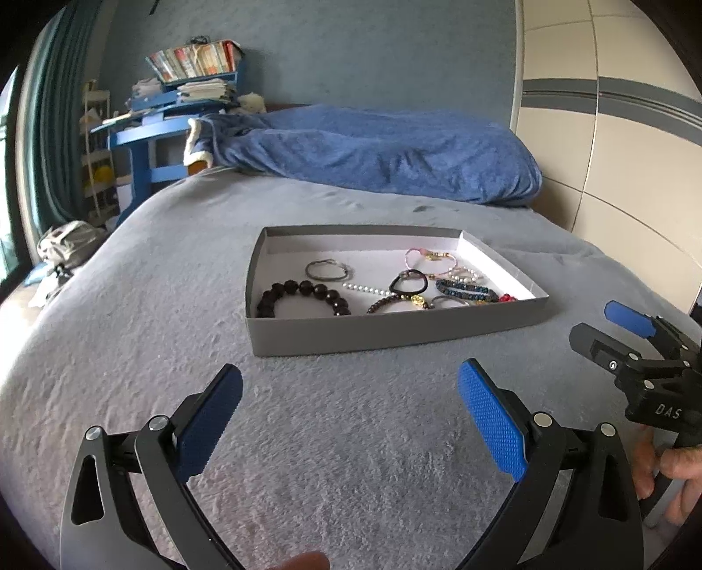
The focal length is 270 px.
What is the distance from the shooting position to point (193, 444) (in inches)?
2.44

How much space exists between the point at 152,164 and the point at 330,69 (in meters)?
1.330

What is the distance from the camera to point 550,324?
0.252 metres

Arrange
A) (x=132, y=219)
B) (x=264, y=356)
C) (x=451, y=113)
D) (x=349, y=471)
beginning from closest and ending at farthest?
(x=349, y=471)
(x=264, y=356)
(x=132, y=219)
(x=451, y=113)

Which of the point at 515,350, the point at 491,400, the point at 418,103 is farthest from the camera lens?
the point at 418,103

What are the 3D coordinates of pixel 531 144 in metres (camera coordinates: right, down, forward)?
(1.267, -1.017, 1.371)

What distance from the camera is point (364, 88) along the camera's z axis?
4.424ft

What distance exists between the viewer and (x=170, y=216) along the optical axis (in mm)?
406

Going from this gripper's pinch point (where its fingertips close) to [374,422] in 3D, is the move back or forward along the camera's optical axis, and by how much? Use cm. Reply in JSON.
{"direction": "forward", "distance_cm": 2.0}

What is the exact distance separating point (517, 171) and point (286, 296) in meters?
0.995

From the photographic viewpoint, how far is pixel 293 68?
1225 mm

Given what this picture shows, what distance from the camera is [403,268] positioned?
32.7cm

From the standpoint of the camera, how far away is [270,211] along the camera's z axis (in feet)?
1.629

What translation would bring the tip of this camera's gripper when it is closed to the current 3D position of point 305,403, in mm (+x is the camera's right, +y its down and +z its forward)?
(-28, 37, 28)

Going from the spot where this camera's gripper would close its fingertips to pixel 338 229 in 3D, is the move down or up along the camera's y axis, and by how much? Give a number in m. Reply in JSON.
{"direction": "up", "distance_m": 0.113}

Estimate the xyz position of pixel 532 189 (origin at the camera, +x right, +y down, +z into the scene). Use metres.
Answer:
(0.704, -0.387, 0.823)

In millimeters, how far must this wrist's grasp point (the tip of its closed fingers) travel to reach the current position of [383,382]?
61

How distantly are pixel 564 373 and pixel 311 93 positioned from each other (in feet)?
5.832

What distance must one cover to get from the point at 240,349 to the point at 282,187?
61.0 centimetres

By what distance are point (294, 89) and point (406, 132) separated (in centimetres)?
89.7

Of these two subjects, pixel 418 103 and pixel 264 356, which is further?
pixel 418 103

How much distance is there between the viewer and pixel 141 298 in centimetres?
21.6

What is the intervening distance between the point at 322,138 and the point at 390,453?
0.982 metres

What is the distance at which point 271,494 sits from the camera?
0.340 ft

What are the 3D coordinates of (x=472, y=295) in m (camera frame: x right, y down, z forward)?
(0.136, 0.007, 0.282)

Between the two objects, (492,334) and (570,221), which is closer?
(492,334)
